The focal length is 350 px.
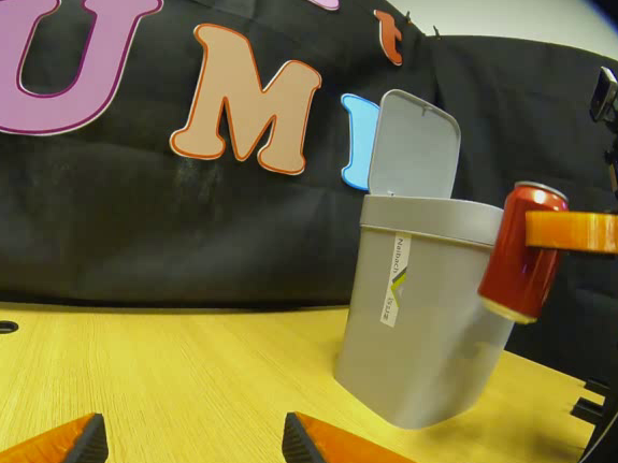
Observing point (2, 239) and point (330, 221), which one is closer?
point (2, 239)

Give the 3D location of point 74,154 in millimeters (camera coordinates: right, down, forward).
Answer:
(-337, -148, 420)

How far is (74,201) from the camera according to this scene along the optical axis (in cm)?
43.9

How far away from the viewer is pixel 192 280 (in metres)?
0.591

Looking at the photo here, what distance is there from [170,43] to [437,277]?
1.798 feet

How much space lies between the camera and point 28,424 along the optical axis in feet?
0.589

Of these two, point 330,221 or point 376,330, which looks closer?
point 376,330

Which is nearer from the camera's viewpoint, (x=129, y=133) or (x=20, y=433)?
(x=20, y=433)

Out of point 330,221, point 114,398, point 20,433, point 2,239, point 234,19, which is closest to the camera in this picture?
point 20,433

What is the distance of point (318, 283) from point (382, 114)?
44.0 centimetres

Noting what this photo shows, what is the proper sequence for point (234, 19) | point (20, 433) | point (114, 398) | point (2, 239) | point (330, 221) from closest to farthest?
point (20, 433)
point (114, 398)
point (2, 239)
point (234, 19)
point (330, 221)

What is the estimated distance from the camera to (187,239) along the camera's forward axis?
1.878ft

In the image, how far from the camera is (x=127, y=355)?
385 millimetres

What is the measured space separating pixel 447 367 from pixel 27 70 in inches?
27.78

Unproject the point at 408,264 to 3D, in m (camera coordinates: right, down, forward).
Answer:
(0.110, 0.037, 0.363)

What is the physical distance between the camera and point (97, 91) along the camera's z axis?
0.411m

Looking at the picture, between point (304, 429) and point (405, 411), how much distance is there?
0.908ft

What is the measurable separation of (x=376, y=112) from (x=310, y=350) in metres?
0.666

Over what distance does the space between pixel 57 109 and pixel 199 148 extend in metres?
0.244

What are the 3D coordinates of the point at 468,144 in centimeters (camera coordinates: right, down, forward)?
(57.8, -34.8, 108.4)

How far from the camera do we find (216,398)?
0.334m

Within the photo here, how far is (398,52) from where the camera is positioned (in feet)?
3.030

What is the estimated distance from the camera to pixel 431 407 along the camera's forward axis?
1.096ft
